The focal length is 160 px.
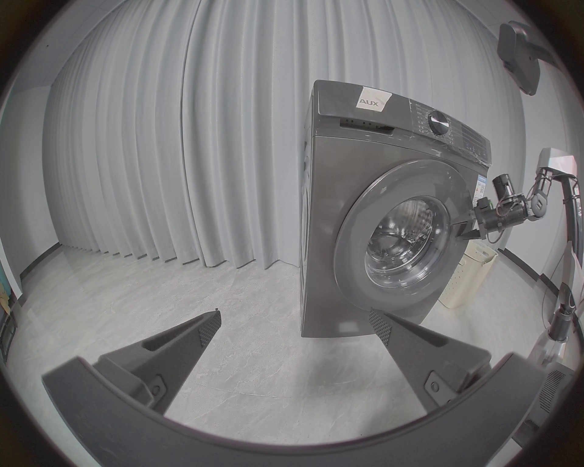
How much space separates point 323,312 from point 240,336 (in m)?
0.391

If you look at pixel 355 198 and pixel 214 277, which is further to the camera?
pixel 214 277

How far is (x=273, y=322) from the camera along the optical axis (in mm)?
677

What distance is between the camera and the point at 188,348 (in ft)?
0.198

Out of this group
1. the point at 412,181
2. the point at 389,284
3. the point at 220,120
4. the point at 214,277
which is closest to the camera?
the point at 412,181

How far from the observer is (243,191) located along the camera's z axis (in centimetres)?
88.6

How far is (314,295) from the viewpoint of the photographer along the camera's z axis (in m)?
0.474

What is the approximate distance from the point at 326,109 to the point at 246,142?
60.5cm

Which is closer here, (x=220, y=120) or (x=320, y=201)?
(x=320, y=201)

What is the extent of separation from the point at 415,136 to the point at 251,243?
0.997m

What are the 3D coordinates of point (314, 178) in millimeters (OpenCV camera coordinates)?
(50, -118, 325)

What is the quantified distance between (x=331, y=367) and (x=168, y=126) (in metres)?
1.443

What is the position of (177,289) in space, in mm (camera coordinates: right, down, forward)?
(-702, 348, 816)

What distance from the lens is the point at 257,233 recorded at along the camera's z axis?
935 millimetres

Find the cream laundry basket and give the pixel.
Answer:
[466, 277]

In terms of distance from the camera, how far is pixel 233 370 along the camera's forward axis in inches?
18.05

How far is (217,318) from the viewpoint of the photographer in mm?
93

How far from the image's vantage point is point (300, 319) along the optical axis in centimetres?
69.6
